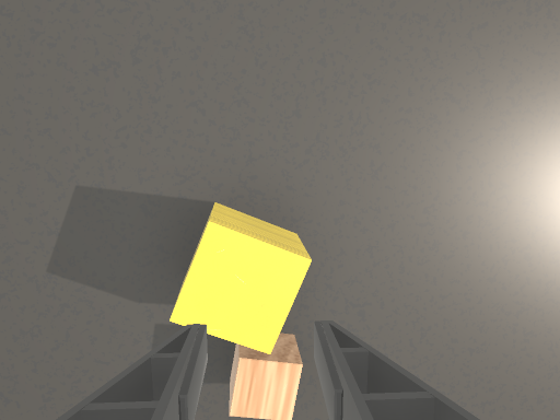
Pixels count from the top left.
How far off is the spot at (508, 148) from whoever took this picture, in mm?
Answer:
246 millimetres
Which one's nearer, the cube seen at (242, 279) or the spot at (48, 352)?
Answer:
the cube seen at (242, 279)
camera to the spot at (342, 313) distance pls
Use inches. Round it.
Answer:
10 inches
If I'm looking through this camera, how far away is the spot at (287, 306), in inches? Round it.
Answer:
8 inches
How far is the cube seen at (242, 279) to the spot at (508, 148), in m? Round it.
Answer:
0.17 metres
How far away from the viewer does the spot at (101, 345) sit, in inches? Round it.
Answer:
10 inches
